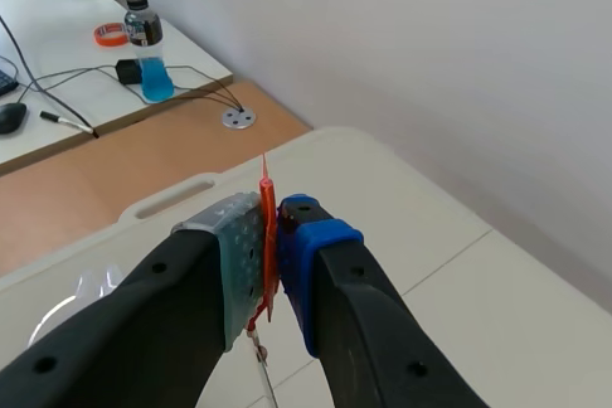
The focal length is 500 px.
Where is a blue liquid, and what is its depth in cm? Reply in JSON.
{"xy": [158, 87], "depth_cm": 109.3}
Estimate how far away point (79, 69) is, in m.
1.175
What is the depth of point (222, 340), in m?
0.107
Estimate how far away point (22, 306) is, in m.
0.490
